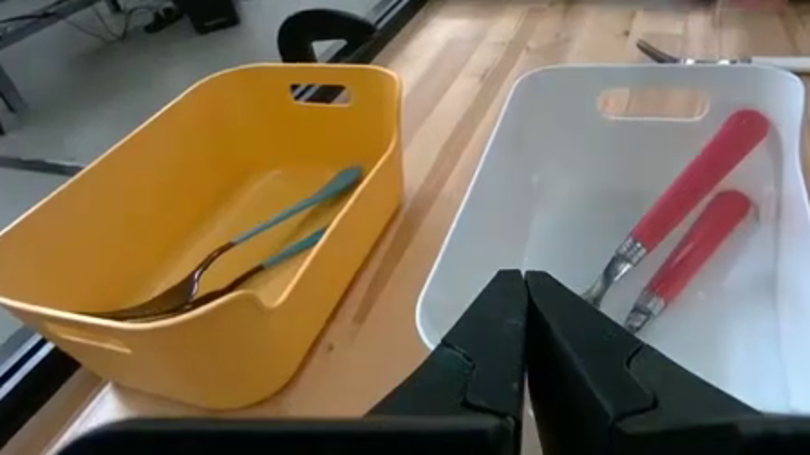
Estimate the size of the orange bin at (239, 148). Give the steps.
Real size ≈ 20.5 cm
Edge pixels: (97, 372), (302, 65)
Size in the image = √((302 - 97)² + (372 - 65)²) = 369 px
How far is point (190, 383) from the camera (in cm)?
24.7
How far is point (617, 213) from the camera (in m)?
0.332
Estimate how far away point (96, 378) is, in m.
0.293
